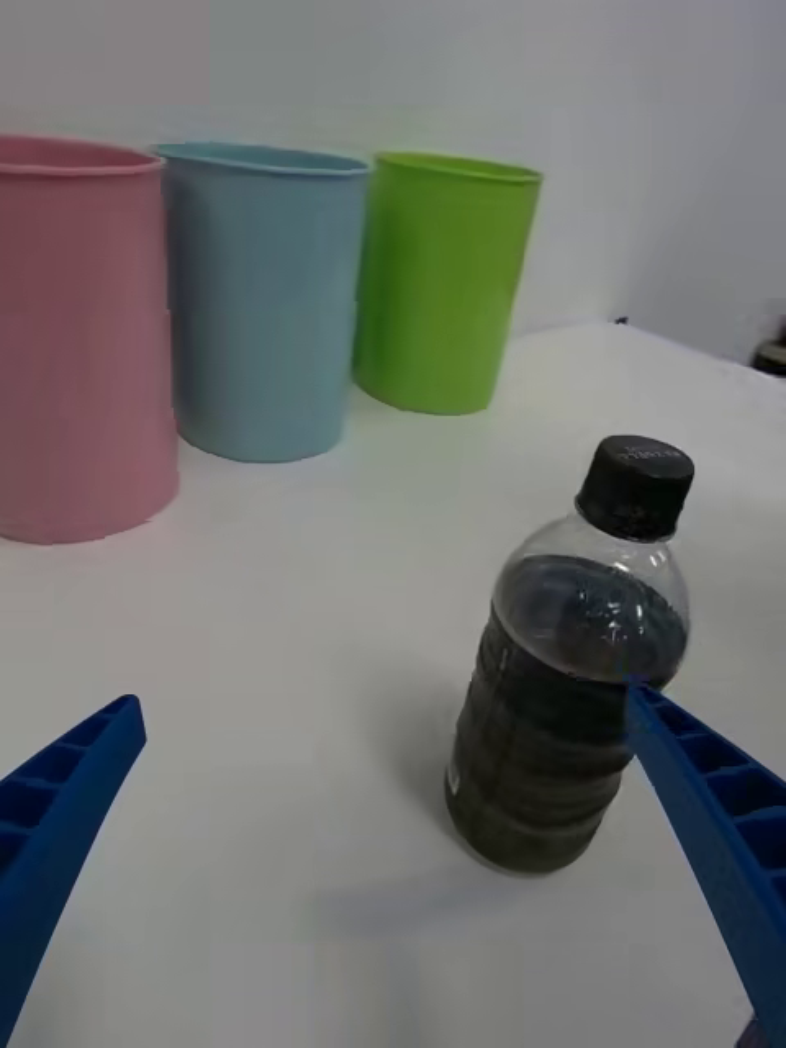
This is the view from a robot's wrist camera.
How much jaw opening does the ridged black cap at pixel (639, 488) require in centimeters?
2.9
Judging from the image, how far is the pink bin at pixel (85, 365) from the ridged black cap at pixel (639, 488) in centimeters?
32.1
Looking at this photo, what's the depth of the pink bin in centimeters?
37.1
